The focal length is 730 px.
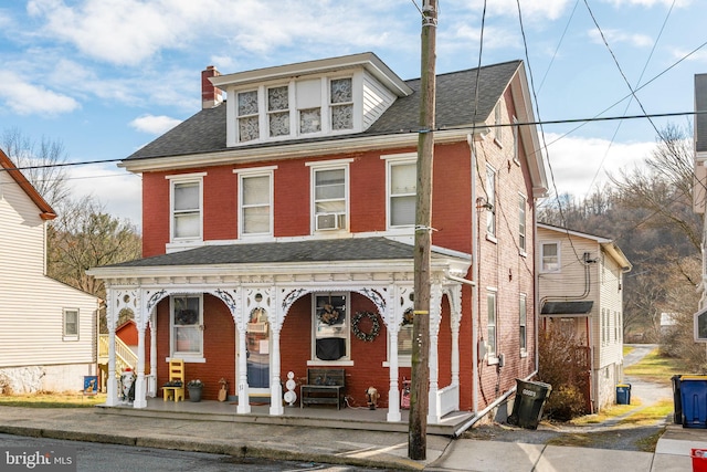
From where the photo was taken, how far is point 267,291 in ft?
51.4

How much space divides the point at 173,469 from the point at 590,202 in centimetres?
6799

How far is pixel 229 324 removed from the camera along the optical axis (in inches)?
716

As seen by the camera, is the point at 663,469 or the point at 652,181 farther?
the point at 652,181

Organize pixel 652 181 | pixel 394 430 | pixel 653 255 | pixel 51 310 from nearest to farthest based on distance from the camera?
pixel 394 430 < pixel 51 310 < pixel 652 181 < pixel 653 255

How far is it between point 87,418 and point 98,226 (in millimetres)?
29219

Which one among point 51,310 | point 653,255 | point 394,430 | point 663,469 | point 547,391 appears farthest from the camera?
point 653,255

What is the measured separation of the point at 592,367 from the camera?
29.5 metres

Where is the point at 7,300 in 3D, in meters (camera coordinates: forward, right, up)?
(24.59, -11.63, -2.15)

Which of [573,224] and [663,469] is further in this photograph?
[573,224]

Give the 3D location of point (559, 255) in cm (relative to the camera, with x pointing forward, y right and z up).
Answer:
(2991, 841, -81)

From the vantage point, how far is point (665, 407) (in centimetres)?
3058

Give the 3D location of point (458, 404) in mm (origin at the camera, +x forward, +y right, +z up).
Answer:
(16016, 2306, -3671)

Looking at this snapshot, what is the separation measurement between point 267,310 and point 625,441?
766cm

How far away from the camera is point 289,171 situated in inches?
711

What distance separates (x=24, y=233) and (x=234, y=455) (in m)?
16.6

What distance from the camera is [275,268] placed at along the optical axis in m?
15.3

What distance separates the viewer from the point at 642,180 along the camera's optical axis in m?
37.8

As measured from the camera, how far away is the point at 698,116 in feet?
62.5

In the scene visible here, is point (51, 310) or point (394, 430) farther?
point (51, 310)

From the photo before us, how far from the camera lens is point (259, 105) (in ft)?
61.2

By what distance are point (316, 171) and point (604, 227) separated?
181 feet

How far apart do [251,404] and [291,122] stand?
6969 millimetres
